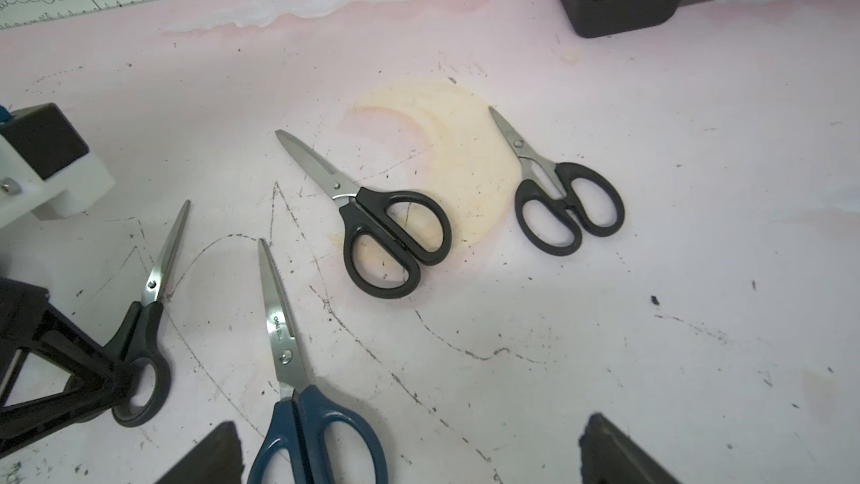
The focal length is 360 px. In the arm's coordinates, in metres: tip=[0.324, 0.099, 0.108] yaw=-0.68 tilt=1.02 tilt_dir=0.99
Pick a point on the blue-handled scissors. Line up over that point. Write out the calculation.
Blue-handled scissors: at (309, 475)
Going straight down, the gripper lands at: (438, 451)
Error right in the image: about -0.061 m
Error up in the image: about -0.010 m
Image right, in the arm's axes = (cos(yaw), sin(yaw)) = (cos(-0.68), sin(-0.68)) = (0.778, -0.629)
Image up, in the arm's axes = (-sin(yaw), cos(yaw)) = (0.629, 0.778)
Move = error right * image right + error up * image up = -0.061 * (0.778, -0.629) + (-0.010) * (0.629, 0.778) = (-0.054, 0.031) m
Target = tip + move = (0.324, 0.099) + (-0.054, 0.031) = (0.270, 0.130) m
Distance to move = sqrt((-0.054)^2 + 0.031^2) = 0.062 m
Lined up before the move (within 0.02 m)? 0.062 >= 0.02, so no
